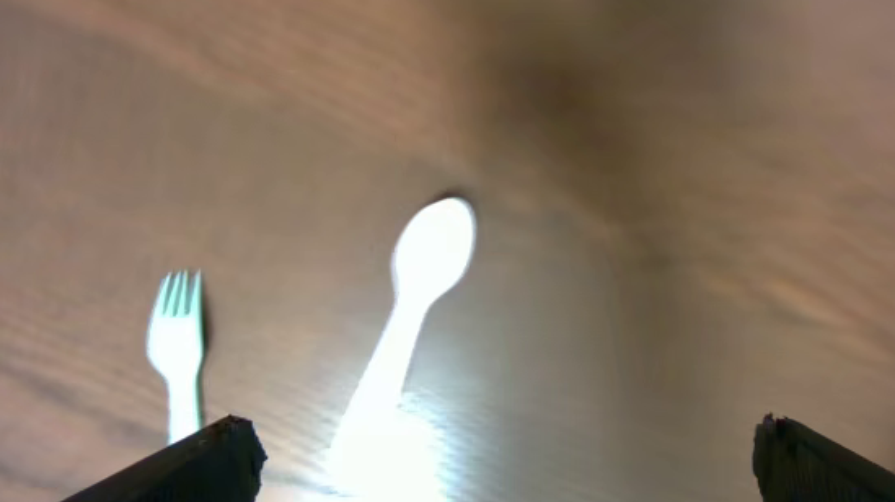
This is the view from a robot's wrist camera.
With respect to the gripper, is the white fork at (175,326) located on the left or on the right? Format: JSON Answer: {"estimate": "left"}
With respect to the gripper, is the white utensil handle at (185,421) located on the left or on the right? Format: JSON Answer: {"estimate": "left"}
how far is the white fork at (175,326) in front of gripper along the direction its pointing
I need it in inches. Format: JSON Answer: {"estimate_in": 6.4}
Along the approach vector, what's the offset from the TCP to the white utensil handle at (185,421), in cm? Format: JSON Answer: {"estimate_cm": 14.6}
